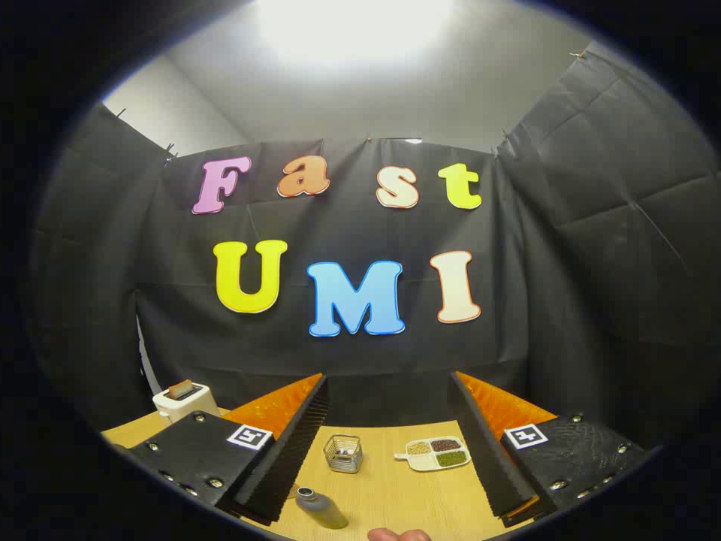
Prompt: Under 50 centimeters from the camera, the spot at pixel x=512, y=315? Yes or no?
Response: no

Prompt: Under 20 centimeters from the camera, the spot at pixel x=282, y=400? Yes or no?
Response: yes

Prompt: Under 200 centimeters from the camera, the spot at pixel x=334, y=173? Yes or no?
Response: yes

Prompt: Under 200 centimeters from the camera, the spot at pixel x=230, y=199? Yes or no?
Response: yes

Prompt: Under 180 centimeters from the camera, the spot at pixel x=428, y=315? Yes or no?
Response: yes

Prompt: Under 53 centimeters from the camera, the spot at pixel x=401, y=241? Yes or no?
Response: no

